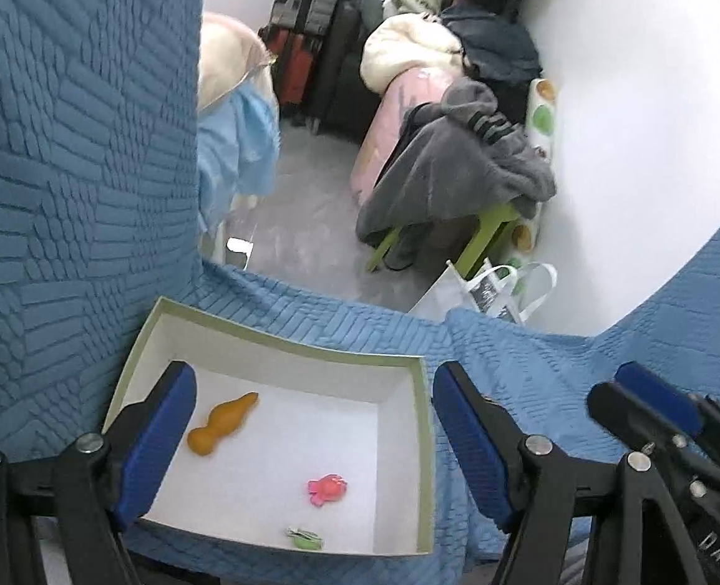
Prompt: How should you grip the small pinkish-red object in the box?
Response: Gently, with a light pinch from above.

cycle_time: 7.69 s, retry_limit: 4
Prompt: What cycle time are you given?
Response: 7.69 s

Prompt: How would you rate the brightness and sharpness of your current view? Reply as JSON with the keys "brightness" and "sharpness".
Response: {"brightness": "well lit", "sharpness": "somewhat soft"}

Prompt: Less than 180 millimetres from the camera: is that where the box at pixel (422, 453) is? Return a boolean.
Response: false

Prompt: Estimate the distance from the camera to the spot at pixel (273, 195). In millimetres, please.
Response: The depth is 1273 millimetres.

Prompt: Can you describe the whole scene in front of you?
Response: I'm looking down at a shallow, open box with a white interior and a few small objects inside, resting on a textured blue cloth. My dark gripper fingers with blue pads are in the foreground. Behind the cloth is a room with a grey floor, a pile of clothes and bags, and a white wall.

